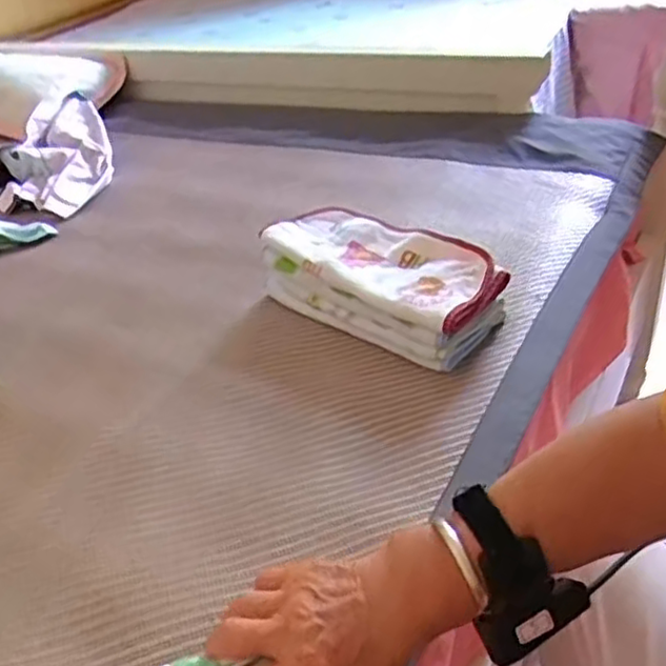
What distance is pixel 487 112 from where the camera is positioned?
117.4 centimetres

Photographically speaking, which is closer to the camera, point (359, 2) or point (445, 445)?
point (445, 445)

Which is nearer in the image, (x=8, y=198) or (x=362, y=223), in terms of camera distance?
(x=362, y=223)

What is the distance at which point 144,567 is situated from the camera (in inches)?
21.30

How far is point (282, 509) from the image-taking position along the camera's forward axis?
57.2cm

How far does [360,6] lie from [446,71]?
1.305 m

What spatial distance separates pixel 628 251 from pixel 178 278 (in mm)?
629

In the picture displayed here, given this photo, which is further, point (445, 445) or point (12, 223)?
point (12, 223)

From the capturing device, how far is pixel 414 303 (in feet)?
2.169

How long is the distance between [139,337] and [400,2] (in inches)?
69.59

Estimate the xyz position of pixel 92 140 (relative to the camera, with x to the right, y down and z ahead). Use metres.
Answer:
(-0.384, -0.307, 1.161)

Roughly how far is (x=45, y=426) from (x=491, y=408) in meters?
0.411

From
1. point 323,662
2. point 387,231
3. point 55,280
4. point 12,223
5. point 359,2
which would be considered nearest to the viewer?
point 323,662

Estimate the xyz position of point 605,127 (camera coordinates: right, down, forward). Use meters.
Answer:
(0.389, -0.292, 1.022)

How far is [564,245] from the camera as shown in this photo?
2.763 feet

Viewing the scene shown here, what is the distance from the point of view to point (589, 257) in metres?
0.828

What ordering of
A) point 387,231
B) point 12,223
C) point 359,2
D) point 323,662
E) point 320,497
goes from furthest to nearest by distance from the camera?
point 359,2 → point 12,223 → point 387,231 → point 320,497 → point 323,662

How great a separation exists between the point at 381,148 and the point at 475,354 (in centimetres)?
52.8

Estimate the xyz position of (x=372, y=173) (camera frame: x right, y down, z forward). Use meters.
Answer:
(0.057, -0.228, 1.029)

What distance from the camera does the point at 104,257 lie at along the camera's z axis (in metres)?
0.965

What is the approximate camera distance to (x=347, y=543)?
1.770ft

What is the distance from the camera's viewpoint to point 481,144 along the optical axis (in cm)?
106.3

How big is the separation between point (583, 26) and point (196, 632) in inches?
75.78
